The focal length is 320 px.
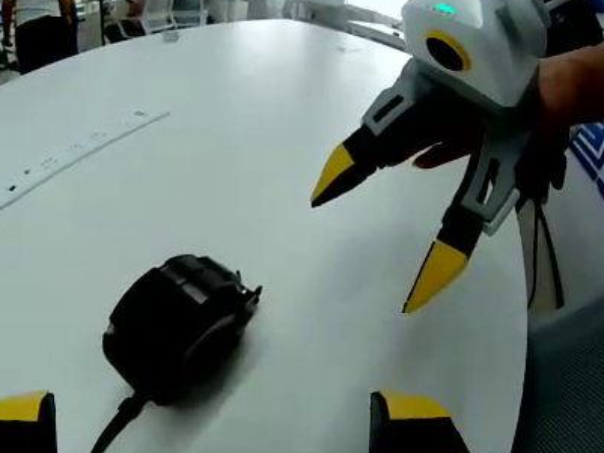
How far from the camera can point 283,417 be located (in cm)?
18.3

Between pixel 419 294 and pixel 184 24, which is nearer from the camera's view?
pixel 419 294

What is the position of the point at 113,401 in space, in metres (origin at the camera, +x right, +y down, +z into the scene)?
(-0.116, 0.115, 0.158)

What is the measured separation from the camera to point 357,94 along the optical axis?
68.4 centimetres

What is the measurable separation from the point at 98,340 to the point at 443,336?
0.28 metres

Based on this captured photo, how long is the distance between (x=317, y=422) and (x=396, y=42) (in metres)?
2.97

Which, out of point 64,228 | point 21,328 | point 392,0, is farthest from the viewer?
point 392,0

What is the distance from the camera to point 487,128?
0.537 ft

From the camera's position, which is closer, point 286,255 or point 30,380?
point 30,380

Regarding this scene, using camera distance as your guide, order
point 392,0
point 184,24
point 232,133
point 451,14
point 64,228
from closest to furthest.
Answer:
point 451,14 → point 64,228 → point 232,133 → point 184,24 → point 392,0

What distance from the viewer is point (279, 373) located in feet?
0.67

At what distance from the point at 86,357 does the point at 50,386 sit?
0.04m

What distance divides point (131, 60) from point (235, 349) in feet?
2.54

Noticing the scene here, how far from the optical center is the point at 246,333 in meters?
0.22

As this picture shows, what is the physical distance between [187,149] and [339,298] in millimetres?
261

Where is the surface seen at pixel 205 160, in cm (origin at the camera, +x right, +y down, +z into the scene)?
(-11.3, -8.1, 36.6)

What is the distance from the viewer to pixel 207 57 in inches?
28.34

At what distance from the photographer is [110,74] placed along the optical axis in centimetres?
56.5

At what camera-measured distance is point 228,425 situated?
171mm

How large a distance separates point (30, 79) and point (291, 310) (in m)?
0.86

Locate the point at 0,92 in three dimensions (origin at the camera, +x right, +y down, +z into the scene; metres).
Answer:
(-0.708, -0.357, 0.472)

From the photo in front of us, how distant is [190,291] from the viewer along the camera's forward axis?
0.470 ft

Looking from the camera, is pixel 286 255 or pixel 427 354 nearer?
pixel 427 354
